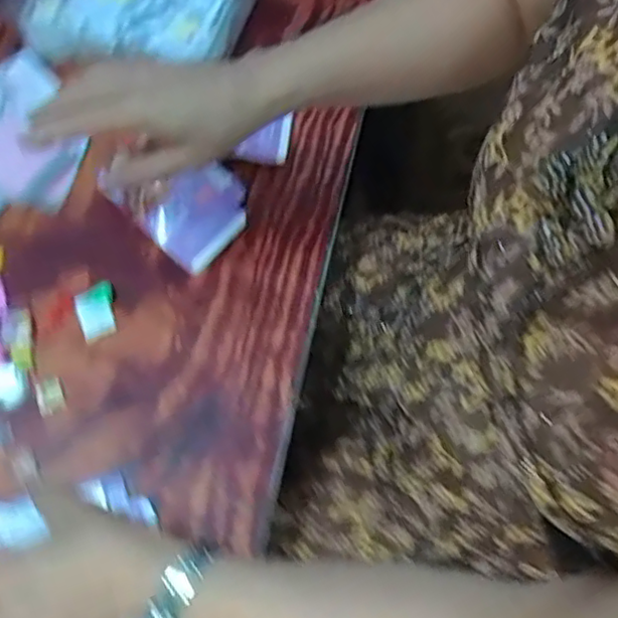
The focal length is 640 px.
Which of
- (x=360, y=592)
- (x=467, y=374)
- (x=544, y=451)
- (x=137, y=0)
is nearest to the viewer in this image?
(x=544, y=451)

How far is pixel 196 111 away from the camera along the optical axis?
0.408 metres

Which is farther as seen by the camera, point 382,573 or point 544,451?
point 382,573

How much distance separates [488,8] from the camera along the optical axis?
1.385 ft

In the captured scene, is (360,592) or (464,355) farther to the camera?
(464,355)

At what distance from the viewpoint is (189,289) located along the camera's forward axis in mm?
517

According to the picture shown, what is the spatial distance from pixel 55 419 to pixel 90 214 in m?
0.190

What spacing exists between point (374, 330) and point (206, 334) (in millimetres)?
133

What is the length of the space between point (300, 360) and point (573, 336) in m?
0.283

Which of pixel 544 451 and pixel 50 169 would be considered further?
pixel 50 169

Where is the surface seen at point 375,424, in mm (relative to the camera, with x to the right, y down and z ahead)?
(51, 88, 488)

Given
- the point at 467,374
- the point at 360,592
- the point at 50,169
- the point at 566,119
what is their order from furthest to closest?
the point at 50,169, the point at 467,374, the point at 360,592, the point at 566,119

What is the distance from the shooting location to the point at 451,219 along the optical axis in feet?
1.840

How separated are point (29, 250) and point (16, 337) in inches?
4.04

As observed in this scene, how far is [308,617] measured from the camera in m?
0.305

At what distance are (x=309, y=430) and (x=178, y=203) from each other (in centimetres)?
22.2

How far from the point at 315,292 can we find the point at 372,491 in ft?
0.515

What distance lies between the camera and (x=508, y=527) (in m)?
0.366

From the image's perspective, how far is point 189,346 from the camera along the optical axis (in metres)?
0.487

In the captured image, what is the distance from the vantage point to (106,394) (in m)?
0.472

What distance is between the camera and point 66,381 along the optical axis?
48.0 cm

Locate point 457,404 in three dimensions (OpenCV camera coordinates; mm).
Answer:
(88, 57, 379)

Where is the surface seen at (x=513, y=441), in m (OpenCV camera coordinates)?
(0.081, 0.053, 0.252)
